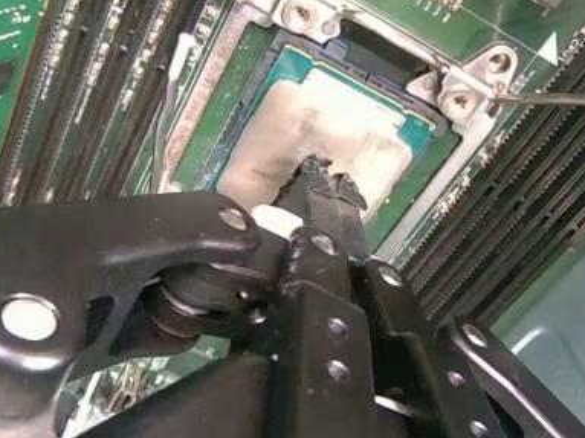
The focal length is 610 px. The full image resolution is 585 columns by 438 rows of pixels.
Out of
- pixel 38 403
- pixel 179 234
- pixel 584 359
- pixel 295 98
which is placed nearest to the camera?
pixel 38 403

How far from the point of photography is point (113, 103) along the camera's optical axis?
0.16m

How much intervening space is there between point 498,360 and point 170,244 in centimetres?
6.5

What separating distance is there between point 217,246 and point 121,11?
78 mm

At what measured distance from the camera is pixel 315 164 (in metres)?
0.16

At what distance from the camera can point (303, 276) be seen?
0.10 m

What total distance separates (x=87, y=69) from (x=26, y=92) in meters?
0.02

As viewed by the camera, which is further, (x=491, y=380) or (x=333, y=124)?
(x=333, y=124)

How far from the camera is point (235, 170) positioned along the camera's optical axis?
165 millimetres

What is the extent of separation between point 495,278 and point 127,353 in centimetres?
13.0

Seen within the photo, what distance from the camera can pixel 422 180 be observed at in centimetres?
17.4

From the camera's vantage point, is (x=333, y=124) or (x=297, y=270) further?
(x=333, y=124)

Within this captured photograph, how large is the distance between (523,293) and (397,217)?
5.2 centimetres

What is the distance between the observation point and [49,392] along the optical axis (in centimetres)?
6.6

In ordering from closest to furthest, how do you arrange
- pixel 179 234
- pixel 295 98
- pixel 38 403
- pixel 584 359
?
pixel 38 403 < pixel 179 234 < pixel 295 98 < pixel 584 359

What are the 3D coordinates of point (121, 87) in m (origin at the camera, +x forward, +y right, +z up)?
(0.158, -0.045, 0.034)

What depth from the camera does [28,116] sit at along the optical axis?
160mm

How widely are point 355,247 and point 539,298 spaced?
0.09m

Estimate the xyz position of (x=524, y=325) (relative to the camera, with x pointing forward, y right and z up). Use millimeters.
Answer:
(200, 77, -35)

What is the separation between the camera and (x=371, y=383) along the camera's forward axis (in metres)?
0.08

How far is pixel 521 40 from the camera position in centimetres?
15.3

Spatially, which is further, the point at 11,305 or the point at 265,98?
the point at 265,98

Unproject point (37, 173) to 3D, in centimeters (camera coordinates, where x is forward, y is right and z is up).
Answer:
(17.0, -7.2, 1.3)
